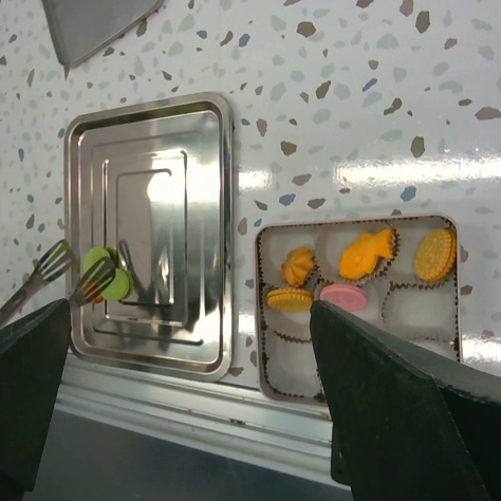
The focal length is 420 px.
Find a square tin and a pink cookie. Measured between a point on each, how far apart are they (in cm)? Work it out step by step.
Square tin: pixel (289, 356), depth ~ 45.4 cm
Pink cookie: pixel (344, 297), depth ~ 40.2 cm
Gap across the image ~ 8.1 cm
Depth gap = 45.4 - 40.2 = 5.2 cm
Distance = sqrt(gap across the image**2 + depth gap**2) = sqrt(8.1**2 + 5.2**2) = 9.6 cm
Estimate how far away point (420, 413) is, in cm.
7.8
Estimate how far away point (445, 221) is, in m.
0.362
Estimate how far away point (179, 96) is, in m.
0.509
